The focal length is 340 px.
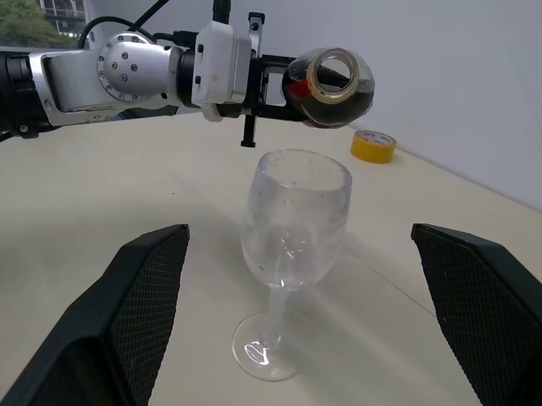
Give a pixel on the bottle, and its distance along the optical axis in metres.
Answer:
(331, 88), 0.228 metres

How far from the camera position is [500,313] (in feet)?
0.216

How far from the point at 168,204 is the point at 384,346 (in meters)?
0.315

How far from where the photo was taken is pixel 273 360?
28.5 cm

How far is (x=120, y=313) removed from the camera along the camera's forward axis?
61 mm

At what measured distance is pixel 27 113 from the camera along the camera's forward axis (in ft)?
0.887

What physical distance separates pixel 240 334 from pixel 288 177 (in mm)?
165

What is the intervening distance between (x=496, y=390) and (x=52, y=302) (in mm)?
343

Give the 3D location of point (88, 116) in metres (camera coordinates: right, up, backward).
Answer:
(-0.155, 0.075, -0.288)

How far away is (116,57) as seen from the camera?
0.858ft

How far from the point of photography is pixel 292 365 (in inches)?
11.18

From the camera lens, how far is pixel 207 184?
1.693 ft

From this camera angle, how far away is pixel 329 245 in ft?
0.689

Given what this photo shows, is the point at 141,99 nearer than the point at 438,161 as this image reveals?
Yes

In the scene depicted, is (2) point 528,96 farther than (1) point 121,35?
Yes

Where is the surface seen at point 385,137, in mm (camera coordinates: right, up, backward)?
(253, 139, -703)

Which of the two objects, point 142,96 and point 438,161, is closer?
point 142,96

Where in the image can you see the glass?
(294, 245)

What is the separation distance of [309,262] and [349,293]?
179mm
